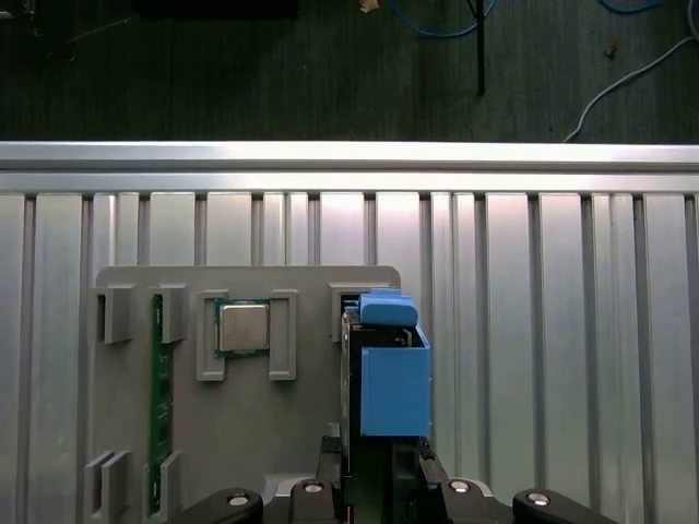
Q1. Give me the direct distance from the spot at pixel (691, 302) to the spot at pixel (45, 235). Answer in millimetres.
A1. 465 mm

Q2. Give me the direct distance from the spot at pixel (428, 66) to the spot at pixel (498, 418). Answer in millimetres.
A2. 1072 mm

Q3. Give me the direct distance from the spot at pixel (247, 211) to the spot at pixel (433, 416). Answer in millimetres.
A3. 194 mm

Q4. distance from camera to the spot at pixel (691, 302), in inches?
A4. 12.4 in

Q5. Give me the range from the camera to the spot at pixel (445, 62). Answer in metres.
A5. 1.155 m

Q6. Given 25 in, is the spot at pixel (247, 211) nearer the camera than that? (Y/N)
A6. Y

